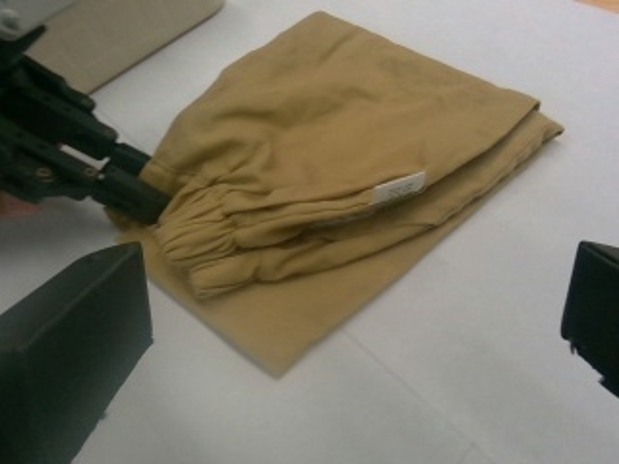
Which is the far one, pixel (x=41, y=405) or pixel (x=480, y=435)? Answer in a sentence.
From the camera's viewpoint, the farther of pixel (x=41, y=405) and pixel (x=480, y=435) is pixel (x=480, y=435).
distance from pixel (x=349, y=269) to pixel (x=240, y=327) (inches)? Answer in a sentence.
The distance separating pixel (x=349, y=269) and pixel (x=240, y=327) is roughly 2.4 inches.
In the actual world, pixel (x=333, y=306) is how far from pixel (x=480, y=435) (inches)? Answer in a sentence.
In the real scene, pixel (x=333, y=306) and pixel (x=480, y=435) are separated by 3.2 inches, point to point.
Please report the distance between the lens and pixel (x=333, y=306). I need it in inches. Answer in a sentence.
The depth of pixel (x=333, y=306) is 8.0 inches.
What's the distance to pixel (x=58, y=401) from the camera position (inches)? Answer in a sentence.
Pixel (x=58, y=401) is at a depth of 2.5 inches.
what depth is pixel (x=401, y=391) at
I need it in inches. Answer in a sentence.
Pixel (x=401, y=391) sits 7.2 inches from the camera.
